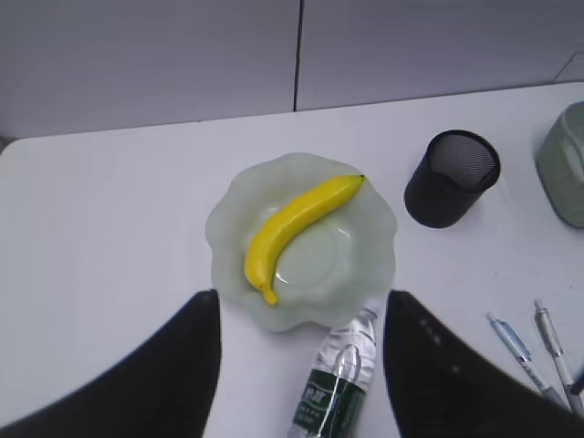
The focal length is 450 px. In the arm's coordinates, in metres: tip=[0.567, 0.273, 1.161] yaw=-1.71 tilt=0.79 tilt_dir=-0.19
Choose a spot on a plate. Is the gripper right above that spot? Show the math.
Plate: pixel (301, 241)
Going straight down, the gripper lands at: (276, 387)
Offset right in the picture ≈ 0.027 m
Offset up in the picture ≈ 0.166 m
Picture right, in the arm's axes = (cos(yaw), sin(yaw)) = (cos(-1.71), sin(-1.71)) = (-0.139, -0.990)
Picture up, in the arm's axes = (-sin(yaw), cos(yaw)) = (0.990, -0.139)
Move = offset right · picture right + offset up · picture up = 0.027 · (-0.139, -0.990) + 0.166 · (0.990, -0.139) = (0.161, -0.050) m
Goal = tip + move = (0.567, 0.273) + (0.161, -0.050) = (0.728, 0.223) m
Distance to move = √(0.161² + (-0.050)²) = 0.169 m
Lined up (within 0.02 m)? 0.169 ≥ 0.02, so no
